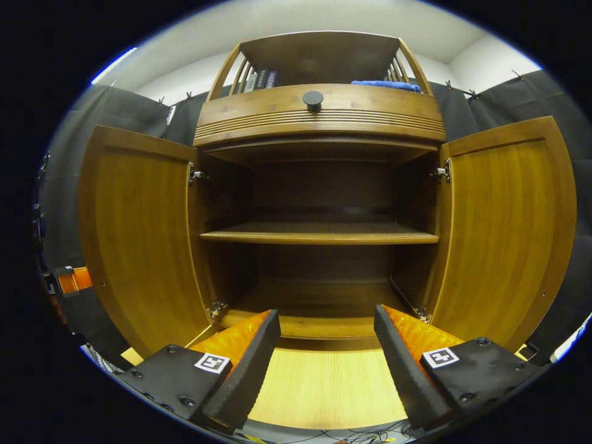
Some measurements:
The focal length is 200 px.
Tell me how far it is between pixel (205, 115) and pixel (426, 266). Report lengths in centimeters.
It comes to 71.0 centimeters.
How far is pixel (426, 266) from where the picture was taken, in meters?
It's 0.411 meters away.
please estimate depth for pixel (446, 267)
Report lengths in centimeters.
The depth is 31.4 centimeters.
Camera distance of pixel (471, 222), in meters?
0.247 meters.
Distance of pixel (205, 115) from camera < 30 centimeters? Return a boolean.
False
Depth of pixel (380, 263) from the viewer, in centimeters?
Close to 75.3 centimeters.
